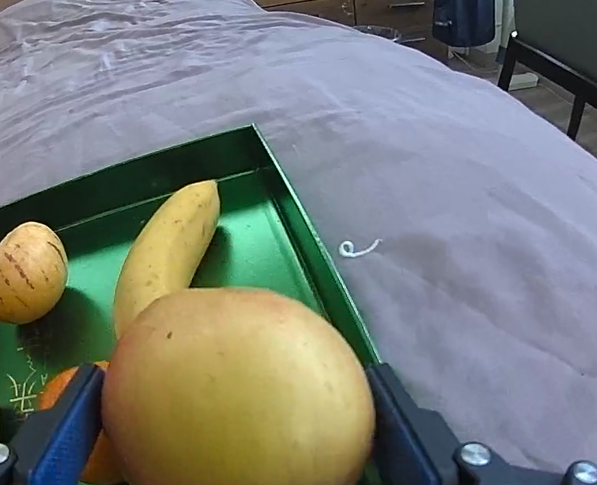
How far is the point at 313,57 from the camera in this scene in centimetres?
41.6

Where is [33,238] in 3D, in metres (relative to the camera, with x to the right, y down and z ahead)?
(-0.125, -0.003, 0.171)

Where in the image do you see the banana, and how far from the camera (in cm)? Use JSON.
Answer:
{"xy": [166, 250], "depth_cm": 17.6}

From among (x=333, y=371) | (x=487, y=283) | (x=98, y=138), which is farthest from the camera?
(x=98, y=138)

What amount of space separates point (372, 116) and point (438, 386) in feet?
0.676

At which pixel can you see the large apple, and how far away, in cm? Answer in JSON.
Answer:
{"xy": [241, 400], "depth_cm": 8.1}

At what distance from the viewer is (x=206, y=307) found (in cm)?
9.6

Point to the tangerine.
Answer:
[57, 384]

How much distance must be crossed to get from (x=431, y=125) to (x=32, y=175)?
311 mm

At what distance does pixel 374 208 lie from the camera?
218mm

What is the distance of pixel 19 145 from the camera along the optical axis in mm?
343

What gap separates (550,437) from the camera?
117 mm

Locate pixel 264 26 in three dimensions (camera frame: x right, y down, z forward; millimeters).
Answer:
(-42, -322, 571)

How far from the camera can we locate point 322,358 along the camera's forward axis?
0.092 metres

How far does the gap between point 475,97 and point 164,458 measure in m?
0.358

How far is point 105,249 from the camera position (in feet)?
0.724

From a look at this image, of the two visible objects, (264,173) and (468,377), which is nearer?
(468,377)

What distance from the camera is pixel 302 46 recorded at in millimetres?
462

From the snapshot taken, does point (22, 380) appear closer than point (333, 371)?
No

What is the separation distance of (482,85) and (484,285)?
0.900ft
